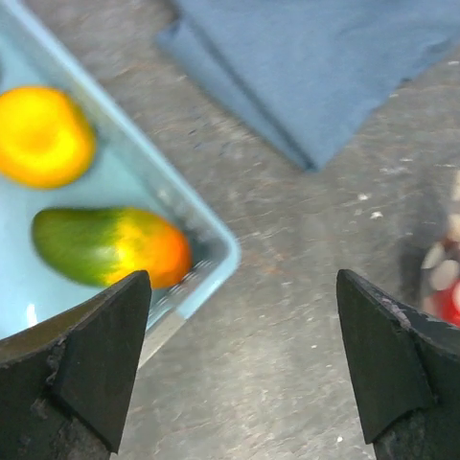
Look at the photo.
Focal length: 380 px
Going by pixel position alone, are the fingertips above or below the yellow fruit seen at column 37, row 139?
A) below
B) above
A
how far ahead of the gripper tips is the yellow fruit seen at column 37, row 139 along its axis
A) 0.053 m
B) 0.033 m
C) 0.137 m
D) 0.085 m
C
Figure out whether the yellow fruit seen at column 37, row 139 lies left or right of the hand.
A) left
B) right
A
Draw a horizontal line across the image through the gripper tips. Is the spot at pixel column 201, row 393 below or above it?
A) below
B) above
A
